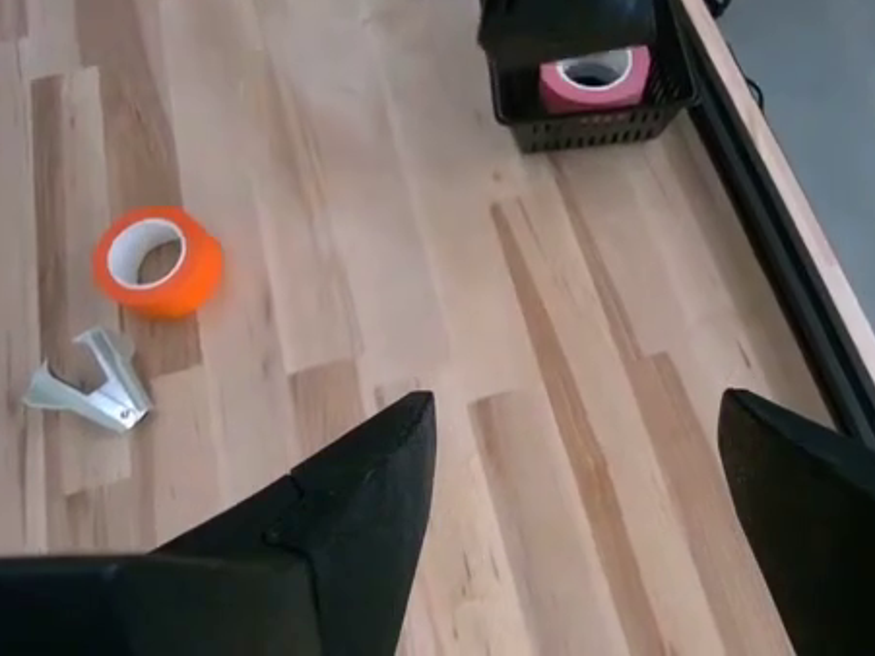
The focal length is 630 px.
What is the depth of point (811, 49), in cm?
146.6
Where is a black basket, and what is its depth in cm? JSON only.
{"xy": [548, 132], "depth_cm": 36.4}
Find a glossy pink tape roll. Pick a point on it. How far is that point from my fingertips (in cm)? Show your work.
Where the fingertips would meet: at (586, 414), depth ≈ 10.9 cm
Glossy pink tape roll: at (596, 82), depth ≈ 36.0 cm
Forward = object depth − fingertip depth = 36.0 − 10.9 = 25.1 cm
Right of the fingertips ≈ 3.0 cm
Down from the fingertips ≈ -14.7 cm
Straight-line distance = √(forward² + right² + down²) = √(25.1² + 3.0² + (-14.7)²) = 29.2 cm
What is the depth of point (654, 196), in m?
0.381
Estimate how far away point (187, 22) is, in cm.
43.2
